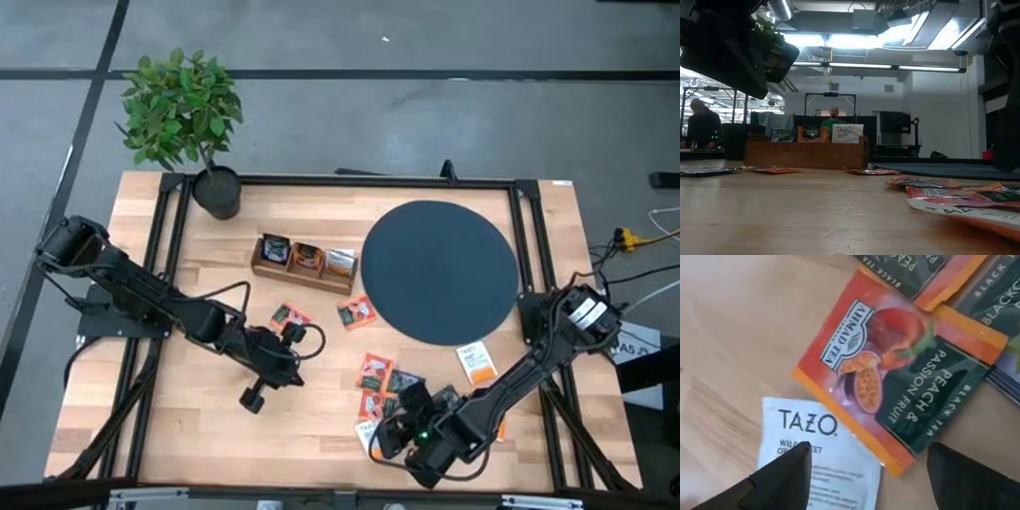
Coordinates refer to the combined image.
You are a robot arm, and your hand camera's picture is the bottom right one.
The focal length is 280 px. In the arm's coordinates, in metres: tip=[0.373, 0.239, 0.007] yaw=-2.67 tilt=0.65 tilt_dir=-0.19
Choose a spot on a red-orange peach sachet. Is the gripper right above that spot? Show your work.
Red-orange peach sachet: at (896, 374)
Going straight down, the gripper lands at: (883, 452)
Offset right in the image ≈ 0.006 m
Offset up in the image ≈ 0.033 m
Image right, in the arm's axes = (cos(yaw), sin(yaw)) = (cos(-2.67), sin(-2.67)) = (-0.891, -0.454)
Image up, in the arm's axes = (-sin(yaw), cos(yaw)) = (0.454, -0.891)
Move = offset right * image right + offset up * image up = 0.006 * (-0.891, -0.454) + 0.033 * (0.454, -0.891) = (0.010, -0.032) m
Target = tip + move = (0.373, 0.239) + (0.010, -0.032) = (0.383, 0.207) m
Length of the move = sqrt(0.010^2 + (-0.032)^2) = 0.034 m
Lined up (within 0.02 m)? 0.034 >= 0.02, so no
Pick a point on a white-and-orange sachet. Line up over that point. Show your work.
White-and-orange sachet: at (824, 485)
Going straight down, the gripper lands at: (883, 452)
Offset right in the image ≈ -0.029 m
Offset up in the image ≈ -0.017 m
Image right, in the arm's axes = (cos(yaw), sin(yaw)) = (cos(-2.67), sin(-2.67)) = (-0.891, -0.454)
Image up, in the arm's axes = (-sin(yaw), cos(yaw)) = (0.454, -0.891)
Move = offset right * image right + offset up * image up = -0.029 * (-0.891, -0.454) + (-0.017) * (0.454, -0.891) = (0.018, 0.028) m
Target = tip + move = (0.373, 0.239) + (0.018, 0.028) = (0.391, 0.267) m
Length of the move = sqrt(0.018^2 + 0.028^2) = 0.033 m
Lined up before the move (within 0.02 m)? 0.033 >= 0.02, so no
